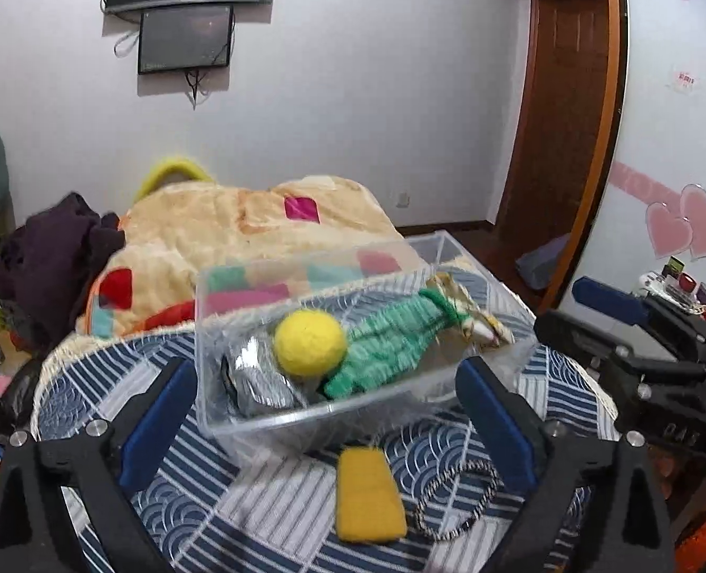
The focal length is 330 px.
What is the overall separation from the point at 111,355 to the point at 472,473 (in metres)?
0.342

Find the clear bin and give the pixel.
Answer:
(274, 416)

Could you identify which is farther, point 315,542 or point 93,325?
point 93,325

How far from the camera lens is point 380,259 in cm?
32.7

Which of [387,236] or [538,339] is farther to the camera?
[387,236]

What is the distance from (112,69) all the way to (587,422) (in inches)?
66.18

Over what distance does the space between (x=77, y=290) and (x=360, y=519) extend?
2.025ft

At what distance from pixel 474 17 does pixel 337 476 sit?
2.221m

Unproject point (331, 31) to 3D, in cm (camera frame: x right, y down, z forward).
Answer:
(-7.2, -117.2, 115.1)

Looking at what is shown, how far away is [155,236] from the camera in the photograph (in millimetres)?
593

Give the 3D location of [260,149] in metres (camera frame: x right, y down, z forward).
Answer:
(-0.421, -0.630, 1.356)

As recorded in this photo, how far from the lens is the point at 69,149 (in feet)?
2.960

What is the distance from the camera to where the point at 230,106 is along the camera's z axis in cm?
117.4

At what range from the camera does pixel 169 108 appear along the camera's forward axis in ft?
3.459

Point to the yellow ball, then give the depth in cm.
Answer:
[310, 343], 20.1 cm

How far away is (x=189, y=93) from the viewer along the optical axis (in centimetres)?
105.8

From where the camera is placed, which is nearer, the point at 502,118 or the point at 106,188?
the point at 106,188

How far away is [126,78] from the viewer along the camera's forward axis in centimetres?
88.1

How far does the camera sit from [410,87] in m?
1.480
